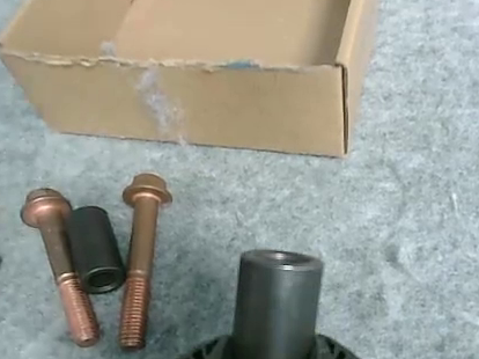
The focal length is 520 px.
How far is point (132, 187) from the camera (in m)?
0.22
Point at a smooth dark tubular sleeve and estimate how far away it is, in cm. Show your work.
Pixel: (278, 309)
Endpoints: (232, 332), (313, 341)
Apparent size = sqrt((313 - 232)^2 + (341 - 332)^2) = 81 px
Real size: about 1.9 cm
Distance = focal length * real size / apparent size = 520 * 1.9 / 81 = 12.2 cm
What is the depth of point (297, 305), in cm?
11.7
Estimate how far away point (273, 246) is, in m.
0.22
